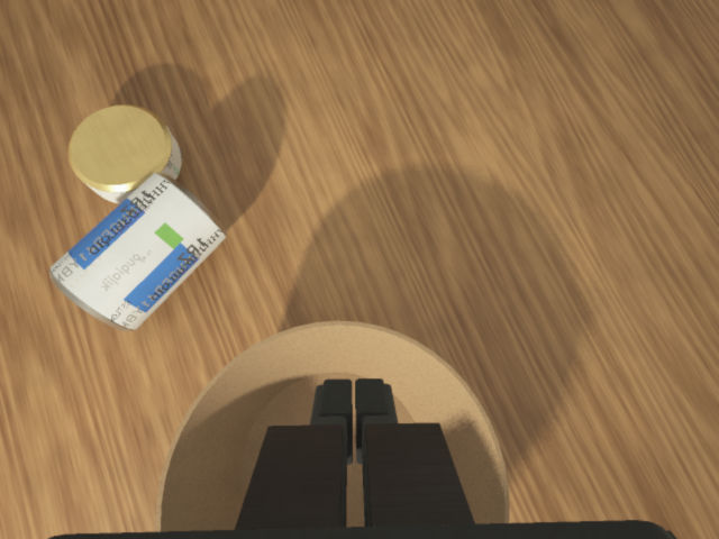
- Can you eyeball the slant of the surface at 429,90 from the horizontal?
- ~0 deg
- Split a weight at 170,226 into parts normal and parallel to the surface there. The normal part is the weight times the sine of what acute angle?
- ~63 deg
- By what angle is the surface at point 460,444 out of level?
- ~70 deg
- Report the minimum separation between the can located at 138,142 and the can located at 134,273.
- ~0.8 cm
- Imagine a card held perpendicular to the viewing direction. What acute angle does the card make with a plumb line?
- ~74 deg
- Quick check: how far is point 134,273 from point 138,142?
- ~13.1 cm
